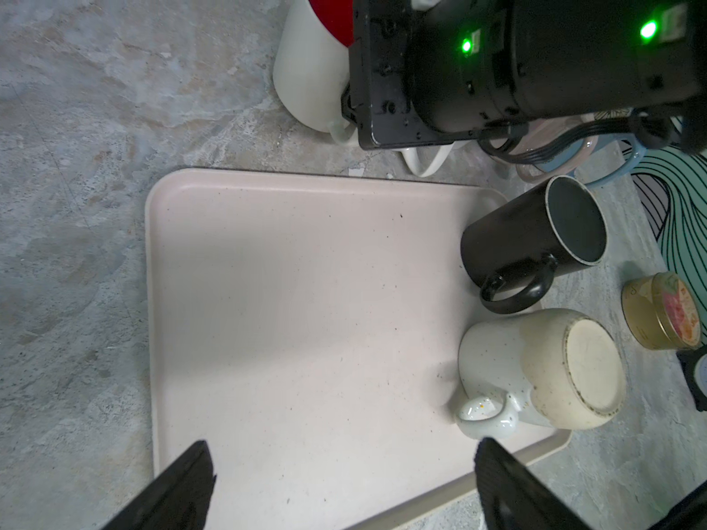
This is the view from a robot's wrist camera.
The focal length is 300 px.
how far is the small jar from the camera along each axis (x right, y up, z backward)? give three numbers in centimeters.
(40.9, -3.8, -39.0)
